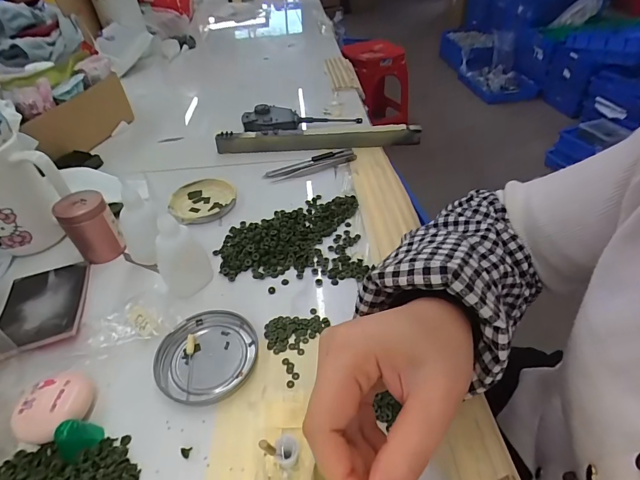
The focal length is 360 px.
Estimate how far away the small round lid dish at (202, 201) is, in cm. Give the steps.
Endpoints: (168, 208), (236, 192)
Actual span ≈ 8.8 cm
Span in pixels = √((236 - 168)² + (208 - 192)²) = 70 px
Distance = focal length · actual span / span in pixels = 360 · 8.8 / 70 = 45.3 cm
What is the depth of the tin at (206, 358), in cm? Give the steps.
Endpoints: (154, 357), (257, 357)
Actual span ≈ 8.3 cm
Span in pixels = 257 - 154 = 103 px
Distance = focal length · actual span / span in pixels = 360 · 8.3 / 103 = 29.0 cm
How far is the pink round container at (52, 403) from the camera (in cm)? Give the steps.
Endpoints: (14, 435), (92, 381)
Actual span ≈ 6.7 cm
Span in pixels = √((92 - 14)² + (435 - 381)²) = 95 px
Distance = focal length · actual span / span in pixels = 360 · 6.7 / 95 = 25.4 cm
